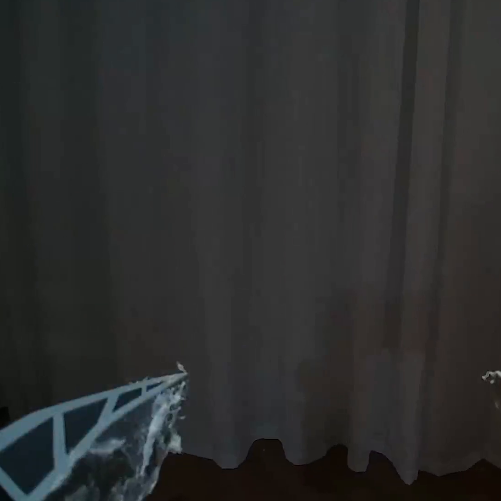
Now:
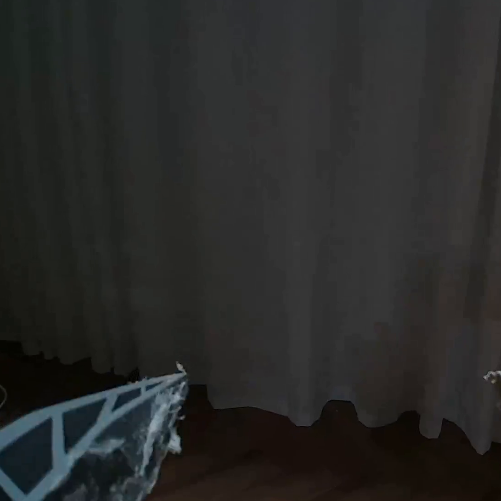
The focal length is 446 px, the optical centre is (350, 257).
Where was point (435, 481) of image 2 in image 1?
out of view
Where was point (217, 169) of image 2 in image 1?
[128, 209]
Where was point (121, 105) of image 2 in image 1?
[28, 145]
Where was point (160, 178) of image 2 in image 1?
[69, 219]
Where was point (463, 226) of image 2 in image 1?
[377, 260]
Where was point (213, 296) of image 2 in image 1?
[128, 339]
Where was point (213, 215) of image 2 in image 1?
[125, 255]
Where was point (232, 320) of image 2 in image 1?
[149, 363]
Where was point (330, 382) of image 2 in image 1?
[255, 421]
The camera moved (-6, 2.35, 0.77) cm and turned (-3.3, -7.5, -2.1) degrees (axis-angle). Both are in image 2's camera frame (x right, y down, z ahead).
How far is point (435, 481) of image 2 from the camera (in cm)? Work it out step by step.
In image 1: out of view, so can't triangulate
Depth ≈ 106.0 cm
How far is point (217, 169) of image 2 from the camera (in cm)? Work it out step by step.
In image 1: (128, 209)
Lens distortion: too large to triangulate
Depth ≈ 106.3 cm
